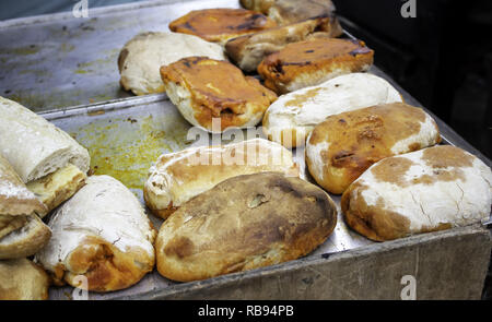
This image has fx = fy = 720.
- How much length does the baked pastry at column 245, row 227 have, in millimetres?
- 160 millimetres.
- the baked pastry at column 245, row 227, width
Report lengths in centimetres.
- 8.1 centimetres.
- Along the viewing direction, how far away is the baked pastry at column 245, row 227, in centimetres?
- 62.9 centimetres.
